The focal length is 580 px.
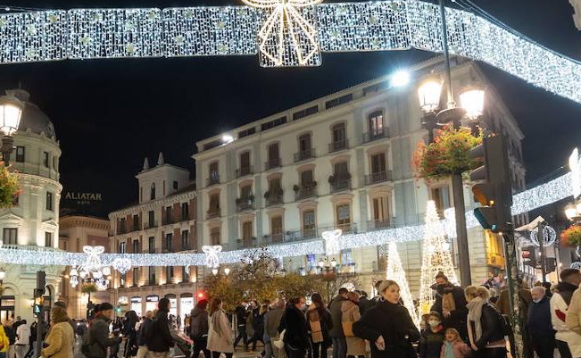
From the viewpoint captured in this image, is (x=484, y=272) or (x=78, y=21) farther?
(x=484, y=272)

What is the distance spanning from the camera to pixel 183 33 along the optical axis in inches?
392

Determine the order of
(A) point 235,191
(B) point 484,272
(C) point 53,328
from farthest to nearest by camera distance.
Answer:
(A) point 235,191, (B) point 484,272, (C) point 53,328

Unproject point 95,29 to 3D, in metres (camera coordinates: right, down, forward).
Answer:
(-3.36, -2.57, 9.75)

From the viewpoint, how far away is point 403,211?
37.9 m

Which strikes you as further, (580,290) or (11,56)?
(11,56)

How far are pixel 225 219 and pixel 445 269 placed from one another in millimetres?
31855

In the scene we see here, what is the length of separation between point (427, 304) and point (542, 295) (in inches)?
166

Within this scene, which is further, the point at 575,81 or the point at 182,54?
the point at 575,81

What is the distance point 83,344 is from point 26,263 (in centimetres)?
2966

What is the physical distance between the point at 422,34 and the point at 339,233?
1856 centimetres

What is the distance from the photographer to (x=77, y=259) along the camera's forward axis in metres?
34.8

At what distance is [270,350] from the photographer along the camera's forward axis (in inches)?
514

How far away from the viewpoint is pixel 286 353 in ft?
34.9

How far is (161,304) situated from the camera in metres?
9.70

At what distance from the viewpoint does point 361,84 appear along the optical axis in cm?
4228

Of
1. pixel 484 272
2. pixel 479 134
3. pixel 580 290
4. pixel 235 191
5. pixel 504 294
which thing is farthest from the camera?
pixel 235 191

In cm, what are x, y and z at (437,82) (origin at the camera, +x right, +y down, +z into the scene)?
(249, -165, 1069)

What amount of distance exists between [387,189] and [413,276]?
5.79m

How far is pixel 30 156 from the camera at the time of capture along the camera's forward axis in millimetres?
40142

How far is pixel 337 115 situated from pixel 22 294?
1010 inches

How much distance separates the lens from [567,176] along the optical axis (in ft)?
55.2

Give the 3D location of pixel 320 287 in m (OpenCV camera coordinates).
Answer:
(1.54, 5.85, 31.15)
